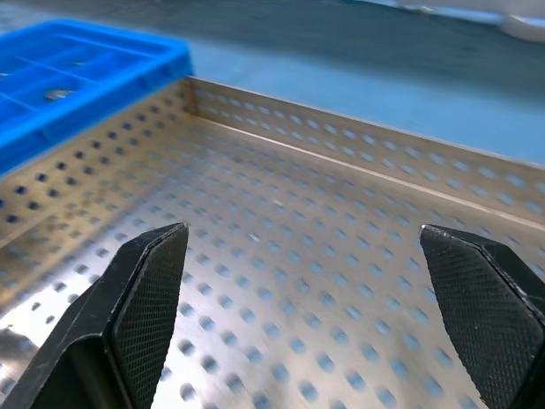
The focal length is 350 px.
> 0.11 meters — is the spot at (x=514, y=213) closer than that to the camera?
no
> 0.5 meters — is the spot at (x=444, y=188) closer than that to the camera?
yes
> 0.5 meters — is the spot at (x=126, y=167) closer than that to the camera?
yes
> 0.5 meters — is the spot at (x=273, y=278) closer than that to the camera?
yes
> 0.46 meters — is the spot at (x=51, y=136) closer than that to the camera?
yes
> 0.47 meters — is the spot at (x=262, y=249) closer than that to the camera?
yes
